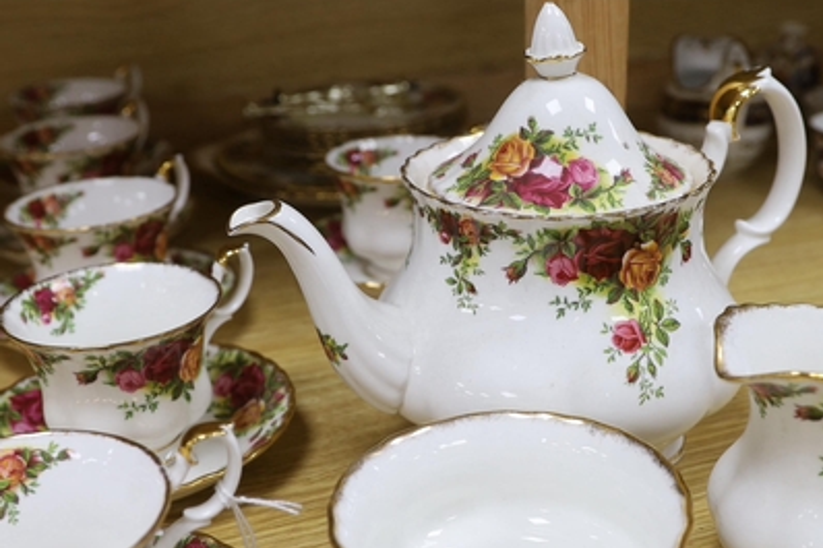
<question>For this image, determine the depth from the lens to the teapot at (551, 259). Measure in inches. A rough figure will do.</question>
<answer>about 28 in</answer>
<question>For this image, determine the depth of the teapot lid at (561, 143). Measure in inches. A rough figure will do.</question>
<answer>about 29 in</answer>
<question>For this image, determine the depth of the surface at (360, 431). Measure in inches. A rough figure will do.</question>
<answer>about 33 in</answer>
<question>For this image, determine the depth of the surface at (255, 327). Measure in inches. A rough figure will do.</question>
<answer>about 38 in</answer>
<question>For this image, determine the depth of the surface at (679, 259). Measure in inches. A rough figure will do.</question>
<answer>about 29 in</answer>
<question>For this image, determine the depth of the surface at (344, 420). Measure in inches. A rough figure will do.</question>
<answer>about 34 in</answer>
